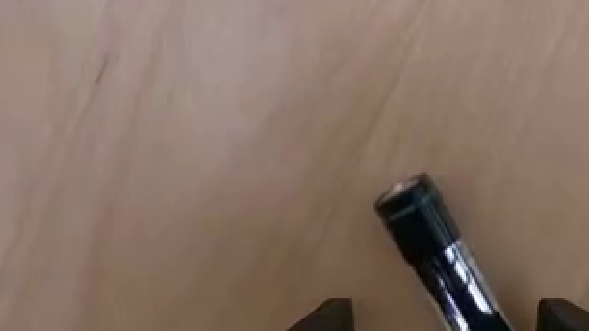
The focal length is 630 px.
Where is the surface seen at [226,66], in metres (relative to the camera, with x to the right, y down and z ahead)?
(-0.011, -0.016, 0.108)

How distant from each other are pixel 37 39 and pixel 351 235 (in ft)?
0.198

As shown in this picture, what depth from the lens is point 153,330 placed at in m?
0.113

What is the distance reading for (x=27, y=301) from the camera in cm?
11.5

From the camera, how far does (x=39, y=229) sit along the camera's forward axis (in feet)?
0.371

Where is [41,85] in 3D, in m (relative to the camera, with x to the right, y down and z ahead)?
(-0.041, -0.013, 0.110)

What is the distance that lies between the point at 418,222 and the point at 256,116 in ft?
0.106

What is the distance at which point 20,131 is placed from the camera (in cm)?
11.1

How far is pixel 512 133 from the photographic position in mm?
104

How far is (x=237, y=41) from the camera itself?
10.7 centimetres

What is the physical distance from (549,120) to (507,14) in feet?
0.063

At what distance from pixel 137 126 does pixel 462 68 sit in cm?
5.5

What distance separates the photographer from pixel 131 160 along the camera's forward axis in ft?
0.363

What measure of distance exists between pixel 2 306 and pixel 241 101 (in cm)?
5.5

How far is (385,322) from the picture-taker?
11.0 cm

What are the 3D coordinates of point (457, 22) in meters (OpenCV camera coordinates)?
(0.027, -0.024, 0.104)

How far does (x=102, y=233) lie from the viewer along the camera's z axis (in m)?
0.112

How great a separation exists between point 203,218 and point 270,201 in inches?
0.47
